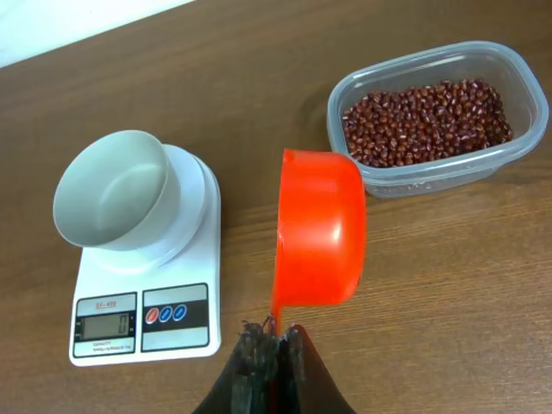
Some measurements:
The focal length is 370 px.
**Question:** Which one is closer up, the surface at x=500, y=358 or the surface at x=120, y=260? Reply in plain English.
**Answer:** For the surface at x=500, y=358 versus the surface at x=120, y=260, closer to the camera is the surface at x=500, y=358.

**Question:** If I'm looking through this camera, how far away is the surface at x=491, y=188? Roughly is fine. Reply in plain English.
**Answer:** Seen from the camera, the surface at x=491, y=188 lies at a depth of 0.33 meters.

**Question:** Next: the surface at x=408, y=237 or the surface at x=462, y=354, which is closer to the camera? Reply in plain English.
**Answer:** Checking the surface at x=408, y=237 against the surface at x=462, y=354, the one with less depth is the surface at x=462, y=354.

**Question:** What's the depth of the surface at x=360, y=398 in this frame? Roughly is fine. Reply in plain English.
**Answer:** The camera sees the surface at x=360, y=398 at a depth of 0.29 meters.

